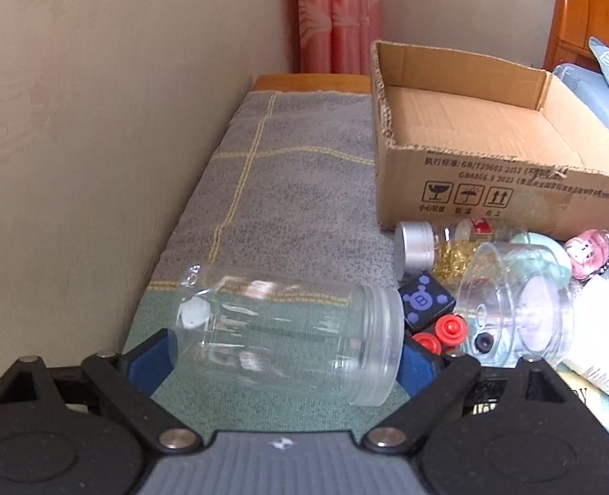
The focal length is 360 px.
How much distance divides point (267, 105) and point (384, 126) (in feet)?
0.724

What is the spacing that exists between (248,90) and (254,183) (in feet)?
0.744

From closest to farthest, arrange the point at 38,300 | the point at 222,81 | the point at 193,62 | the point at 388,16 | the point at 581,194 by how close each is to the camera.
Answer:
the point at 38,300, the point at 581,194, the point at 193,62, the point at 222,81, the point at 388,16

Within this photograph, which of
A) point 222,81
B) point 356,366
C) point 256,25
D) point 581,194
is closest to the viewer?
point 356,366

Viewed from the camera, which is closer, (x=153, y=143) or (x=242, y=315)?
(x=242, y=315)

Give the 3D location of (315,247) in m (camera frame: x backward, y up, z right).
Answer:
(-0.260, 0.000, 0.008)

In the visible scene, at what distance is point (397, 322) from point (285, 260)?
0.460 ft

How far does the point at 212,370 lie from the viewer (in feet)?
0.419

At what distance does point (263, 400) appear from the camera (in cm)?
19.1

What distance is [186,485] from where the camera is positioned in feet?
0.150

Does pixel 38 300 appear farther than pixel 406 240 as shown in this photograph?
No

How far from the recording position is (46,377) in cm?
7.2

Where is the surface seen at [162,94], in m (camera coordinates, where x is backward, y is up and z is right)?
(-0.252, 0.124, -0.113)

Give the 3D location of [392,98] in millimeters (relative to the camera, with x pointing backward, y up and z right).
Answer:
(-382, 173, 104)

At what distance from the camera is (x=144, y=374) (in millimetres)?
107

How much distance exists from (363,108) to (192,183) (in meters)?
0.211

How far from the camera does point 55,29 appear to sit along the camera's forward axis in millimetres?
127

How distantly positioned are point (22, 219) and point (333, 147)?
27.1 cm

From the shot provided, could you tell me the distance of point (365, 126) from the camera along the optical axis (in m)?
0.359

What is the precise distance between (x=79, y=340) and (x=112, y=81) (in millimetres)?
167

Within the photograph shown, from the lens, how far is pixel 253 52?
46.5 centimetres

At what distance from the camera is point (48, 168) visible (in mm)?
149
